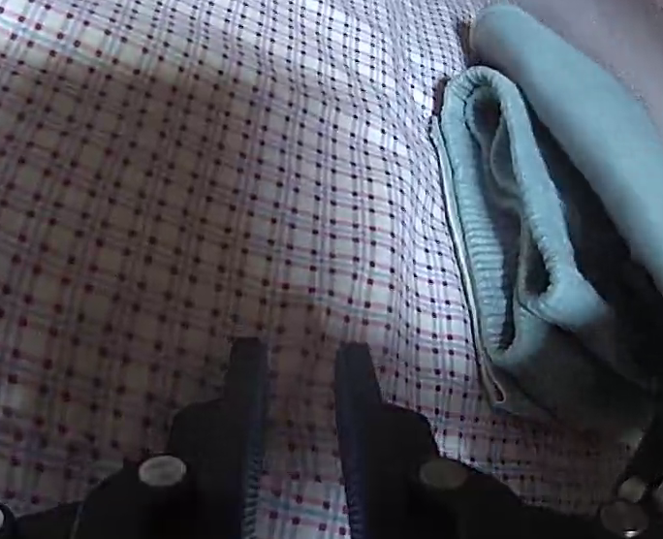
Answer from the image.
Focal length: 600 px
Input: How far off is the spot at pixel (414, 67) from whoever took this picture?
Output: Approximately 26.2 centimeters.
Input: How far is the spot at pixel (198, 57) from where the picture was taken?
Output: Approximately 17.9 centimeters.
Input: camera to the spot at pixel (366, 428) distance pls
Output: Approximately 9.3 centimeters.
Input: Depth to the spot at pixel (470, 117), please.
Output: Approximately 24.6 centimeters.
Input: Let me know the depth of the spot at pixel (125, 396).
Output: Approximately 13.1 centimeters.
